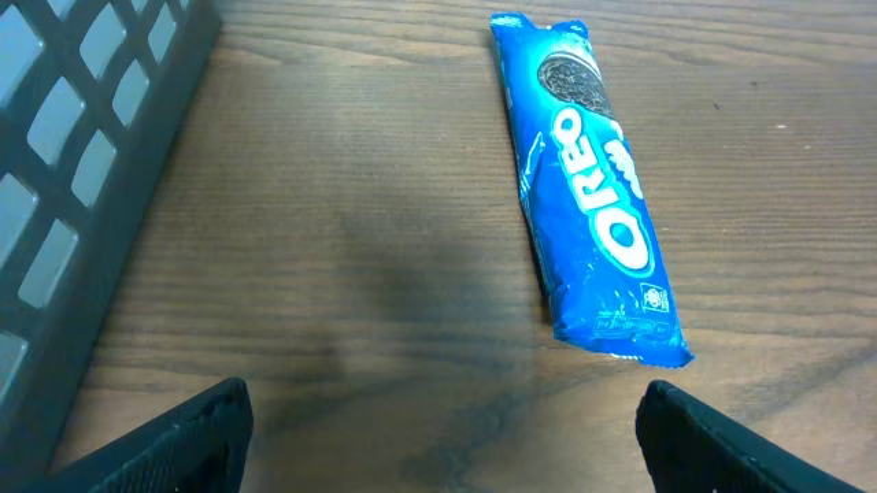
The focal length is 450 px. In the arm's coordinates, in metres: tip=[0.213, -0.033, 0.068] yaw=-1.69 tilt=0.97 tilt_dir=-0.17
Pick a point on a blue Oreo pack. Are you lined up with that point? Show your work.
Blue Oreo pack: at (591, 178)
Going straight down, the gripper lands at: (421, 444)
Gap right in the image: about 0.071 m
Gap up in the image: about 0.106 m
Image right, in the arm's axes = (cos(yaw), sin(yaw)) = (cos(-1.69), sin(-1.69)) = (-0.119, -0.993)
Image up, in the arm's axes = (-sin(yaw), cos(yaw)) = (0.993, -0.119)
Move = gap right * image right + gap up * image up = 0.071 * (-0.119, -0.993) + 0.106 * (0.993, -0.119) = (0.097, -0.083) m
Target = tip + move = (0.213, -0.033) + (0.097, -0.083) = (0.310, -0.116) m
Distance to move = sqrt(0.097^2 + (-0.083)^2) = 0.128 m
Lined up (within 0.02 m)? 0.128 >= 0.02, so no
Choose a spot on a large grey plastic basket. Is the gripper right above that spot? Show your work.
Large grey plastic basket: at (69, 206)
Going straight down, the gripper lands at: (421, 444)
Gap right in the image: about -0.114 m
Gap up in the image: about 0.061 m
Image right, in the arm's axes = (cos(yaw), sin(yaw)) = (cos(-1.69), sin(-1.69)) = (-0.119, -0.993)
Image up, in the arm's axes = (-sin(yaw), cos(yaw)) = (0.993, -0.119)
Move = gap right * image right + gap up * image up = -0.114 * (-0.119, -0.993) + 0.061 * (0.993, -0.119) = (0.074, 0.106) m
Target = tip + move = (0.213, -0.033) + (0.074, 0.106) = (0.287, 0.073) m
Distance to move = sqrt(0.074^2 + 0.106^2) = 0.129 m
Lined up (within 0.02 m)? 0.129 >= 0.02, so no
